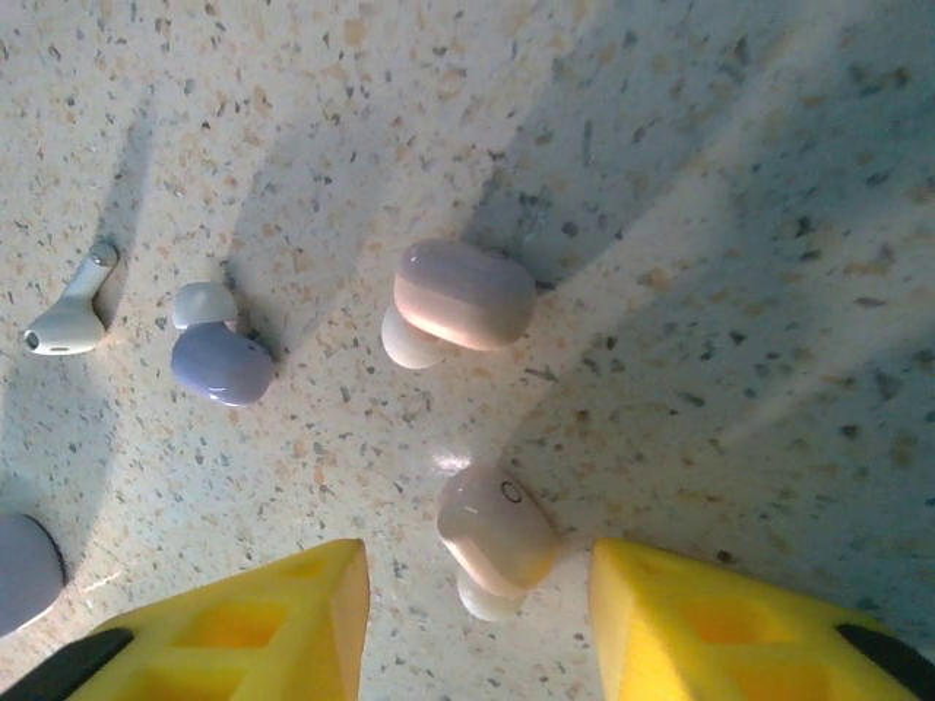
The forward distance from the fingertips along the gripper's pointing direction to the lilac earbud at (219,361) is 3 cm.
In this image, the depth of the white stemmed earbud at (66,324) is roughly 14 cm.
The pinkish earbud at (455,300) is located 4 cm from the end effector's fingertips.
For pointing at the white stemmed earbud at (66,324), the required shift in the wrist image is up.
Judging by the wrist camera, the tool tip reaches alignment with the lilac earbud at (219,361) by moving up.
